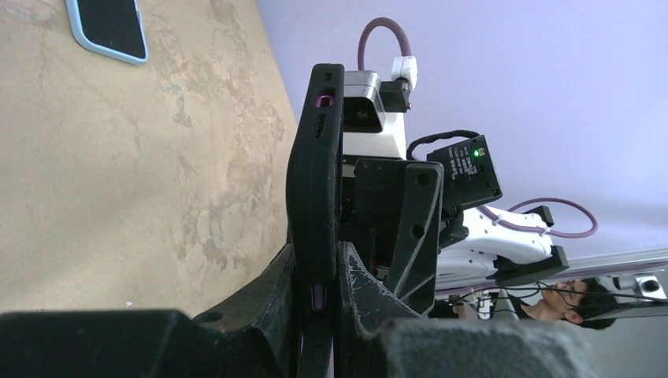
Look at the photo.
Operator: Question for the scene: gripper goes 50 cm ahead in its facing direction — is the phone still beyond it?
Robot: nope
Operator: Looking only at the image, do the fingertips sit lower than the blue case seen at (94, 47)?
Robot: yep
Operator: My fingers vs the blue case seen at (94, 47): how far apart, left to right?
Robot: left by 22.7 cm
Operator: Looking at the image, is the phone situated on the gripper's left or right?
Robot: left
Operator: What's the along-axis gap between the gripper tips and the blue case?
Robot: approximately 23.8 cm
